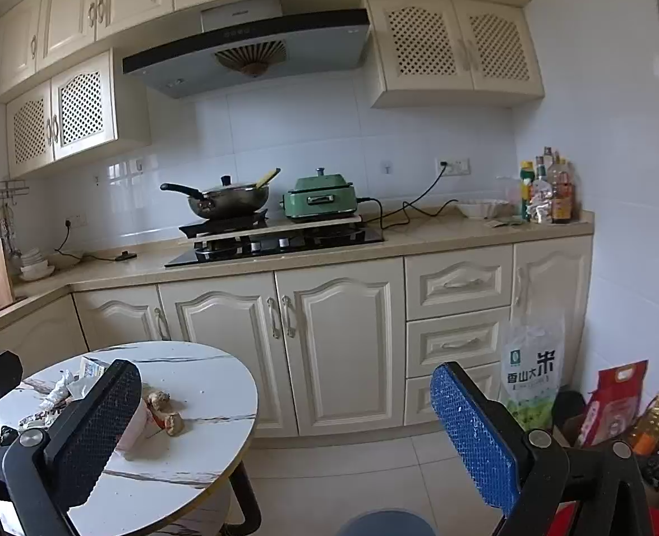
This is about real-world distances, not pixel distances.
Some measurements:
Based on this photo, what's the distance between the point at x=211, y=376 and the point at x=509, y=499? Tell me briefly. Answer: Estimated: 23 inches.
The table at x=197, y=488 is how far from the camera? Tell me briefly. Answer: Looks like 12 inches.
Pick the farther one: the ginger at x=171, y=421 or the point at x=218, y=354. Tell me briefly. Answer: Probably the point at x=218, y=354.
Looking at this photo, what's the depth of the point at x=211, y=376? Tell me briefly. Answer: About 22 inches from the camera.
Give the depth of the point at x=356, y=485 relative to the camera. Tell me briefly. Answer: It's roughly 42 inches from the lens.
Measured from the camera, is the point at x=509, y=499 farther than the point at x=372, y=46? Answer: No
